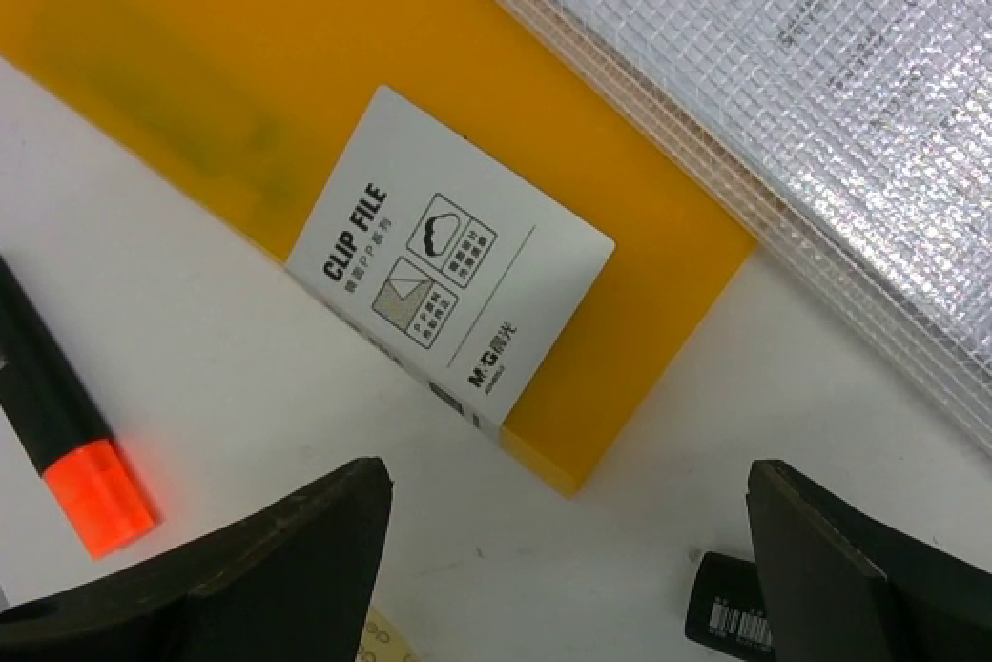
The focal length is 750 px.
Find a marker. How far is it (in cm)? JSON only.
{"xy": [65, 435], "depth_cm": 22.9}
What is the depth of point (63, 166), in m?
0.223
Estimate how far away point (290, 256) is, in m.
0.191
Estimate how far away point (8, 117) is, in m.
0.226
